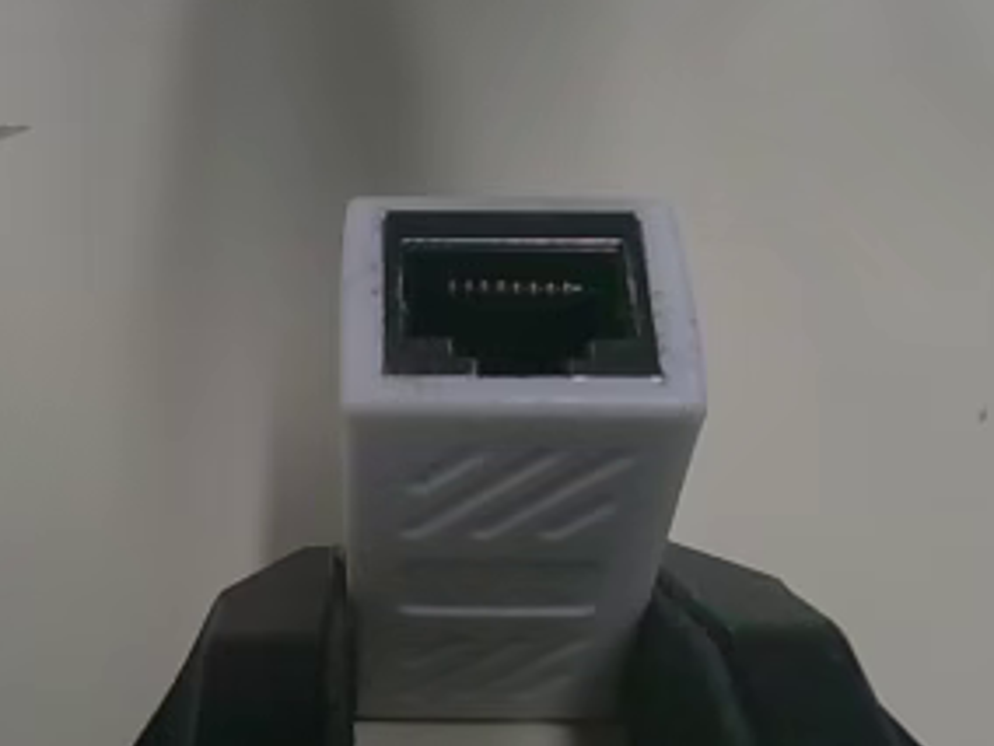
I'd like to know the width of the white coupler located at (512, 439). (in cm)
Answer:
I'd put it at 1.9 centimetres.
